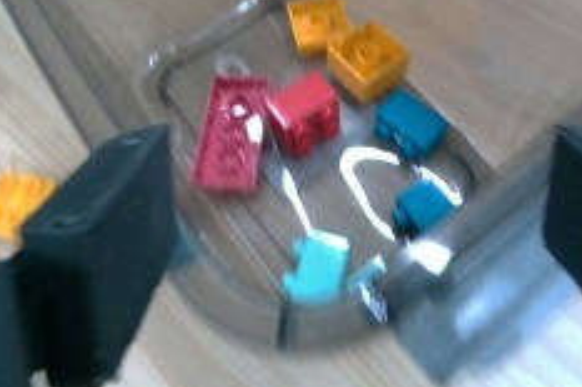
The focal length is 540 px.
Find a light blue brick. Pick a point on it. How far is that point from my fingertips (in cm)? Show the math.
Where the fingertips would meet: pixel (358, 166), depth ≈ 11.2 cm
Light blue brick: pixel (320, 273), depth ≈ 23.2 cm
Forward = object depth − fingertip depth = 23.2 − 11.2 = 12.0 cm
Right of the fingertips ≈ -0.6 cm
Down from the fingertips ≈ 5.5 cm
Distance = √(forward² + right² + down²) = √(12.0² + (-0.6)² + 5.5²) = 13.2 cm
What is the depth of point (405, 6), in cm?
28.3
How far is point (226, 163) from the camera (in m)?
0.271
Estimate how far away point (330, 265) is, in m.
0.233
